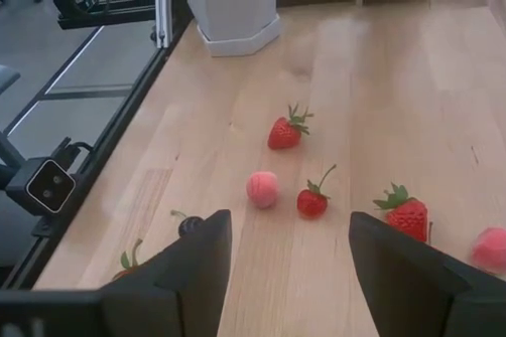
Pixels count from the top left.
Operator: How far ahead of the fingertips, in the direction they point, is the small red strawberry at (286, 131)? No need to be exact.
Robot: 24 centimeters
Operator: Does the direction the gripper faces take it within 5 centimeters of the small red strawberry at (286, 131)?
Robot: yep
